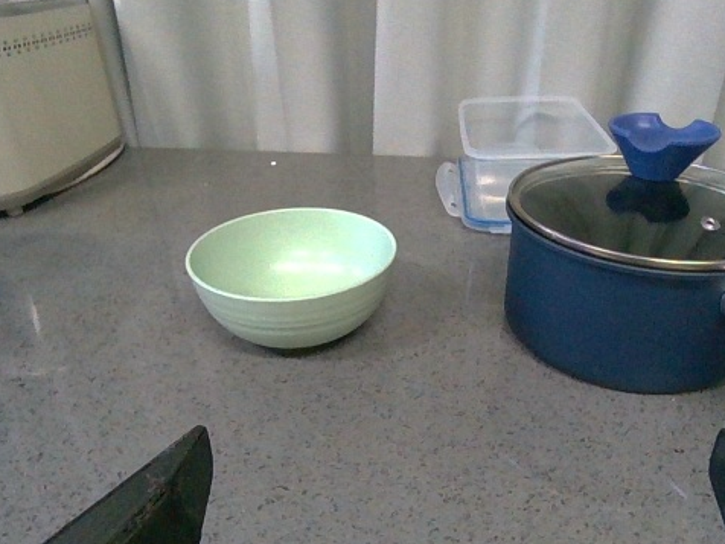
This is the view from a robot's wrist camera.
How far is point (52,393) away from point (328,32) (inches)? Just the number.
19.7
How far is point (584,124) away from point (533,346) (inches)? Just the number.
15.4
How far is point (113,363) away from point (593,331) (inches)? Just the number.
11.4
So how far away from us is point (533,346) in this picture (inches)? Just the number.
14.4
